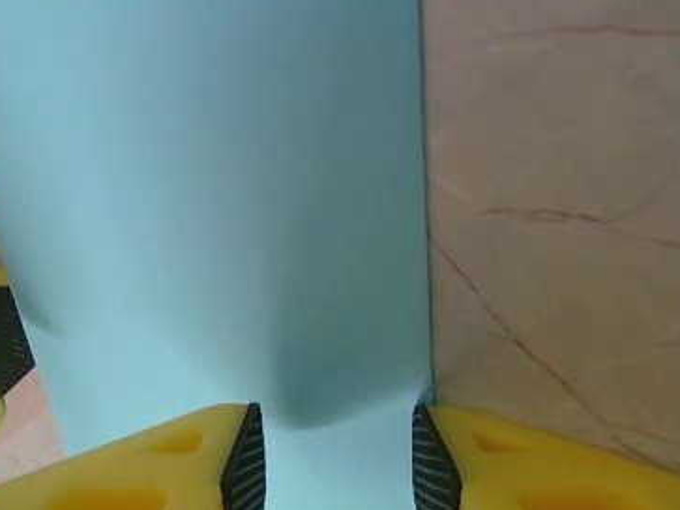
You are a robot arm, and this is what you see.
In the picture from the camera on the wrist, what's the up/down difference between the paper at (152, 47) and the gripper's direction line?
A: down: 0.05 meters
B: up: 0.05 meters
B

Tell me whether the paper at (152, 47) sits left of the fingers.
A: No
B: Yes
B

